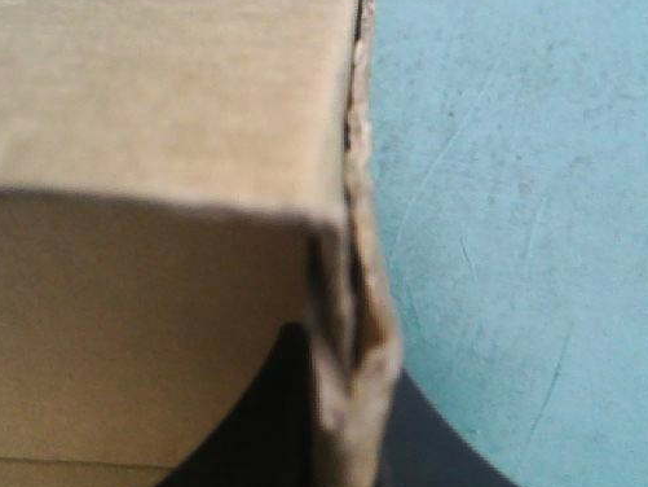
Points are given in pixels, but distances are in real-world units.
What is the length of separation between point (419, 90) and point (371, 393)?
0.575ft

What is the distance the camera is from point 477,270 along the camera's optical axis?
0.237 metres

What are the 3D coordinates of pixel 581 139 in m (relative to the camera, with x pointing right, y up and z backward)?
(0.097, 0.039, -0.241)

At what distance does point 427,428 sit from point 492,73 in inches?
7.50

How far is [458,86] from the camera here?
0.246 meters

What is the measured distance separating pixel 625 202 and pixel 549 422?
0.277ft

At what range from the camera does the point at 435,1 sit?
0.822ft

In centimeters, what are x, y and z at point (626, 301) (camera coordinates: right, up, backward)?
(10.9, -2.0, -23.3)

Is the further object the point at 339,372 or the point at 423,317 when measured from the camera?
the point at 423,317

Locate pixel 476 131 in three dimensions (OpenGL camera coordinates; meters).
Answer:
(0.058, 0.043, -0.243)

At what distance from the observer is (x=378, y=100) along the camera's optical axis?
24.7 centimetres

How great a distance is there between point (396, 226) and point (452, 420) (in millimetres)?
72

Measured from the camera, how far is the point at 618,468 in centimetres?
22.8

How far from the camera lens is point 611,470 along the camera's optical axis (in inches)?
8.97

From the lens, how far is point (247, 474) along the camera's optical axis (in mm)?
74

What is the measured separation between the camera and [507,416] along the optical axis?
23.1 centimetres

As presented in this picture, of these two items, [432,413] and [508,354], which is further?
[508,354]

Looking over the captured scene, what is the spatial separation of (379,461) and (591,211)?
188 millimetres

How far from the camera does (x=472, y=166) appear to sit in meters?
0.242

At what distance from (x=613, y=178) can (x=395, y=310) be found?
96 mm
